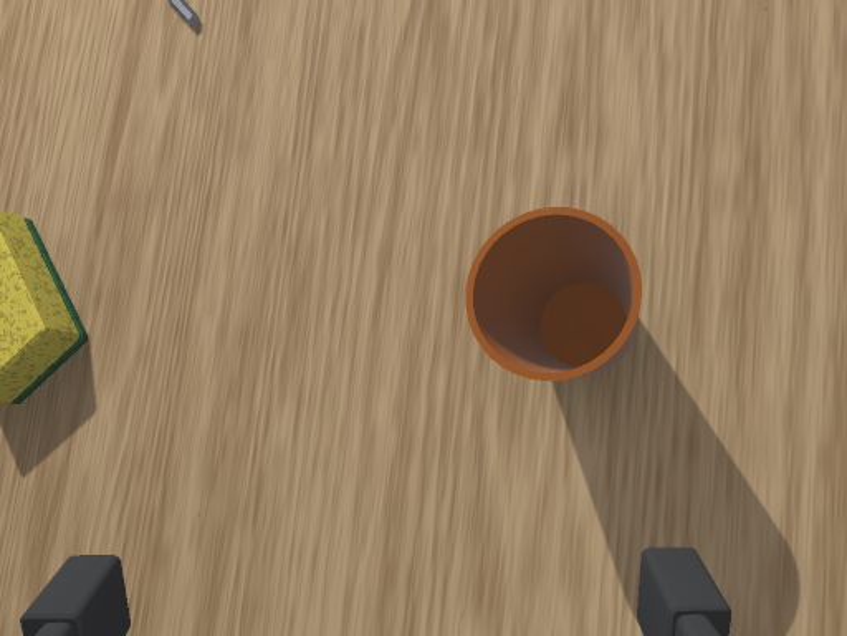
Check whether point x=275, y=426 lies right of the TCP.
No

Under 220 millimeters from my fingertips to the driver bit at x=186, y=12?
No

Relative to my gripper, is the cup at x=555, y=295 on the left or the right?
right

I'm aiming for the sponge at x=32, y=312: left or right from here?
left

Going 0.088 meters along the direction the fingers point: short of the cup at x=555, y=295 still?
Yes

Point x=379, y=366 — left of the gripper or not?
Yes

